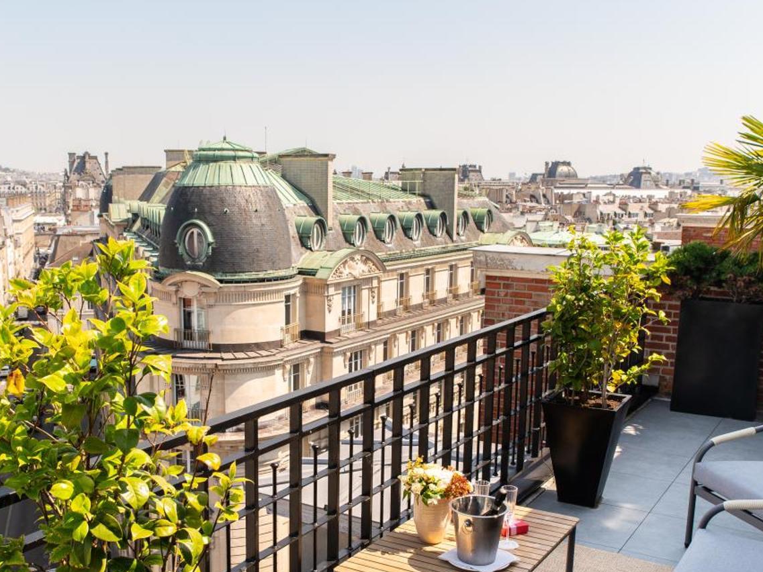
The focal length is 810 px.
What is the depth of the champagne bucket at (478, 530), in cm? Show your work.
Endpoints: (477, 494), (477, 566)
Physical span: about 23.8 cm
Apparent span = 566 - 494 = 72 px
Depth = focal length * physical span / apparent span = 810 * 23.8 / 72 = 267.8 cm
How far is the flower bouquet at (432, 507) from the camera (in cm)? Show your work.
Endpoints: (460, 471), (421, 541)
Physical span: about 27.9 cm
Apparent span = sqrt((460 - 421)^2 + (541 - 471)^2) = 80 px
Depth = focal length * physical span / apparent span = 810 * 27.9 / 80 = 282.5 cm
